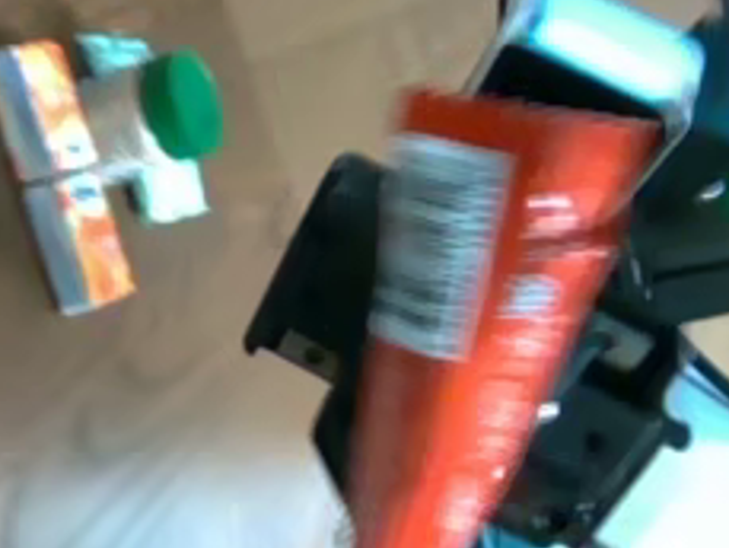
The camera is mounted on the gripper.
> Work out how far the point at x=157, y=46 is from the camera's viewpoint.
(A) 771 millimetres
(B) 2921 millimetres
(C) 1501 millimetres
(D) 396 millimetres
A
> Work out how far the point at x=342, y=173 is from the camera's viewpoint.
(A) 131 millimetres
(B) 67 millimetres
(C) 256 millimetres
C
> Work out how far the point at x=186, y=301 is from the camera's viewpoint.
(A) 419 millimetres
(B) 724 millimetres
B
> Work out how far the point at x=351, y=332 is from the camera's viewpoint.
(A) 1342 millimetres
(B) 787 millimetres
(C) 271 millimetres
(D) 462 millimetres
C
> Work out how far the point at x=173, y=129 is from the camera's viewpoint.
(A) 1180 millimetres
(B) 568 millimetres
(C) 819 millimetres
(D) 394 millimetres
B
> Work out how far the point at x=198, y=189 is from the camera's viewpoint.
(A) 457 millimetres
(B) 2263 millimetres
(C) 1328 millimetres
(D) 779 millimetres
D
